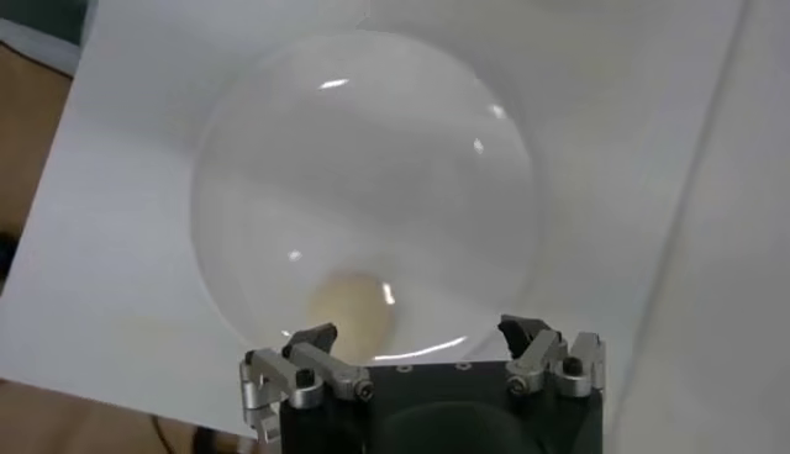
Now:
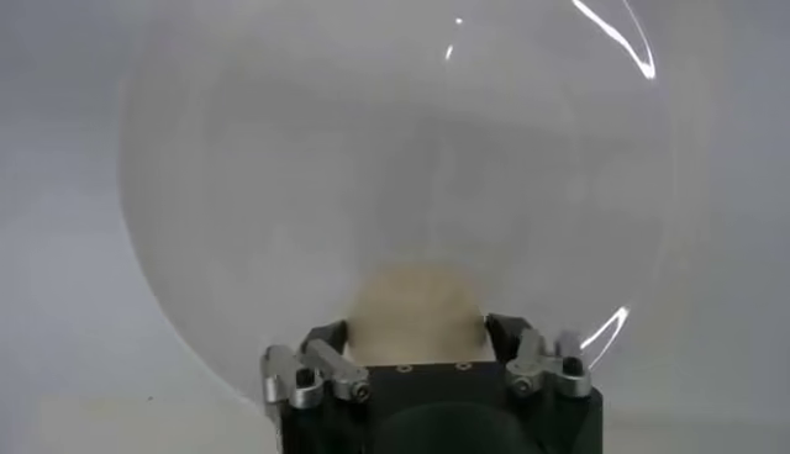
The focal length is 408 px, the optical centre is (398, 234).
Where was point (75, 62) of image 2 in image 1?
[167, 111]
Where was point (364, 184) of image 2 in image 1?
[331, 217]
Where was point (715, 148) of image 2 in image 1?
[569, 233]
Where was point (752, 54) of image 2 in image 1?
[606, 176]
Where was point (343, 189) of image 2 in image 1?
[317, 217]
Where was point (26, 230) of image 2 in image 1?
[119, 208]
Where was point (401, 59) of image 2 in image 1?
[369, 143]
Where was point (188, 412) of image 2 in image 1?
[194, 337]
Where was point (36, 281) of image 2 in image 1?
[119, 240]
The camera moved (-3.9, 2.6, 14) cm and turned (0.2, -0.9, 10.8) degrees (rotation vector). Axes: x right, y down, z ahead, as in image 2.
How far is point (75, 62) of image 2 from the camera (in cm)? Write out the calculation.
In image 1: (167, 111)
Lens distortion: small
With the camera's turn undone = (167, 111) rotated by (-0.2, 0.9, -10.8) degrees = (157, 158)
Parallax in y = 158 − 62 = 96 px
Pixels from centre = 158 − 234 = -76 px
Depth = (focal length × move down − pixels from centre × move ahead) / parallax = (408 × 2.6 − (-76) × 14) / 96 = (1060.8 − (-1064)) / 96 = 2124.8 / 96 = 22.1 cm
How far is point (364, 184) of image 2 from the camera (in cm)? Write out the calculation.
In image 1: (331, 217)
Lens distortion: small
With the camera's turn undone = (331, 217) rotated by (-0.2, 0.9, -10.8) degrees = (336, 231)
Parallax in y = 231 − 184 = 47 px
Pixels from centre = 231 − 234 = -3 px
Depth = (focal length × move down − pixels from centre × move ahead) / parallax = (408 × 2.6 − (-3) × 14) / 47 = (1060.8 − (-42)) / 47 = 1102.8 / 47 = 23.5 cm
